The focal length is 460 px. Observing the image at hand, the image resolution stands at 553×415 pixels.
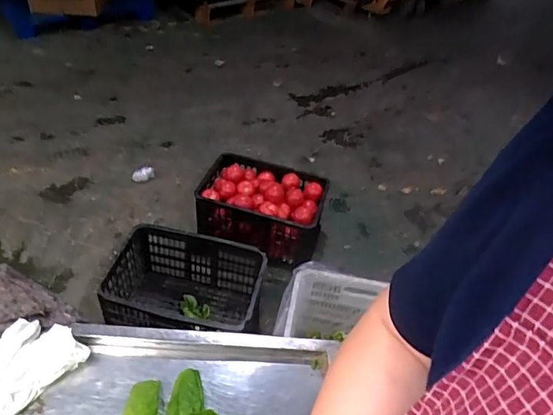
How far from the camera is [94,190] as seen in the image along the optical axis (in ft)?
6.522

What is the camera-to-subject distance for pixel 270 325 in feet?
5.073

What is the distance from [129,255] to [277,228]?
525mm

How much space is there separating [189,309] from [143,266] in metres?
0.232

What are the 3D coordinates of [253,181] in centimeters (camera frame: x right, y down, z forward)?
(-9.1, -10.4, 180.3)

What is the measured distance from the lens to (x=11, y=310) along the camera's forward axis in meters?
0.593

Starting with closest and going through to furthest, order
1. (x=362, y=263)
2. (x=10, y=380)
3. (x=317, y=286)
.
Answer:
(x=10, y=380)
(x=317, y=286)
(x=362, y=263)

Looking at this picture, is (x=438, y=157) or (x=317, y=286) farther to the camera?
(x=438, y=157)

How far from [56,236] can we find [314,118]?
141.0 centimetres

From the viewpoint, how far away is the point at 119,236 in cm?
184.3

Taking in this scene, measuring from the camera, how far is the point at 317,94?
2.638 m

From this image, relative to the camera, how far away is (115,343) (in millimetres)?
620

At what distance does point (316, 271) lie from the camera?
1388 mm

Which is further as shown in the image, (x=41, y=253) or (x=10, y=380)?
(x=41, y=253)

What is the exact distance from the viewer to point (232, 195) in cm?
170.9

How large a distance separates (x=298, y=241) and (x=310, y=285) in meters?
0.300

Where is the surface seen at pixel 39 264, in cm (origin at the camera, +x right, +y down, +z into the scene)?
(-88.7, 21.2, 167.7)

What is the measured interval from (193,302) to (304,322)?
15.57 inches

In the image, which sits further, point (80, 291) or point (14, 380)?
point (80, 291)

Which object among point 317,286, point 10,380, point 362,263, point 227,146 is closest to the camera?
point 10,380

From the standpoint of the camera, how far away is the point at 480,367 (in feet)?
0.692

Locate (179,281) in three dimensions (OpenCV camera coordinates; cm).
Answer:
(-36.1, 27.7, 168.5)

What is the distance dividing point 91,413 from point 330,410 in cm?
34.2
